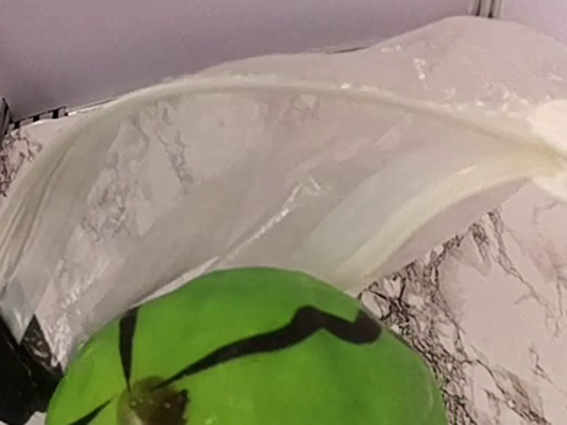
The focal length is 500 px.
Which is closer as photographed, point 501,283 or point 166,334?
point 166,334

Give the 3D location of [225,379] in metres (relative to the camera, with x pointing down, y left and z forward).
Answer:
(0.022, 0.008, 0.064)

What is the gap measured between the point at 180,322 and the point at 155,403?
0.048ft

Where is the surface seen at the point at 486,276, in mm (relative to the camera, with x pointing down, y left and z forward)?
(55, -182, 421)

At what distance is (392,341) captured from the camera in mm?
80

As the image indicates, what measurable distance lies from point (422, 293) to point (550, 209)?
17.7 centimetres

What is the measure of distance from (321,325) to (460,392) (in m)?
0.340

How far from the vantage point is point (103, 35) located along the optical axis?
596mm

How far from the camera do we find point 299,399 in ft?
0.207

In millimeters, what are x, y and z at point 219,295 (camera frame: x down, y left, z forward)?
(13, 10, 77)

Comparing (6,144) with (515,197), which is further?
(6,144)

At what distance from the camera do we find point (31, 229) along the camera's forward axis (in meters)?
0.082

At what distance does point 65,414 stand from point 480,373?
0.371 m

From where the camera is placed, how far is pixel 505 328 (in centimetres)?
39.0

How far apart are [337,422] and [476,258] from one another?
407 millimetres

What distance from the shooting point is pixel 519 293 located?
41.0 centimetres

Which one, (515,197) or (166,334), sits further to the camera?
(515,197)

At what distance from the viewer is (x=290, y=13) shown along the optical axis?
64.9 cm

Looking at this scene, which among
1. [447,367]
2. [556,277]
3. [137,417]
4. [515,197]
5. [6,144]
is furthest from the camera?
[6,144]

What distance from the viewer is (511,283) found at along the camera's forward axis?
1.364 feet

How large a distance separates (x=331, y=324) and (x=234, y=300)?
15 mm

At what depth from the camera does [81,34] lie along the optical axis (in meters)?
0.584

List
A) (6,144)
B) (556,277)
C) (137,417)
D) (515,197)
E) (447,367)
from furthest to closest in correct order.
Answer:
(6,144), (515,197), (556,277), (447,367), (137,417)
